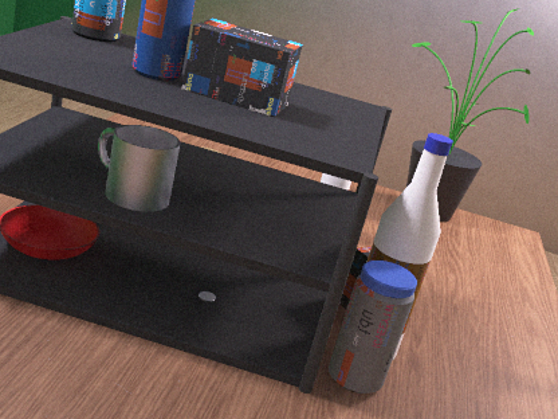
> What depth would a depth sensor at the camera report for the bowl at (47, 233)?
1.064 m.
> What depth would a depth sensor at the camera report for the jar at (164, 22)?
0.895 m.
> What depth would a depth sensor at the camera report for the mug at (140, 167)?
0.873 m.
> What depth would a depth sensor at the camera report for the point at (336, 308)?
0.846 m.
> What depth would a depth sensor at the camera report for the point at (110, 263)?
1.036 m.
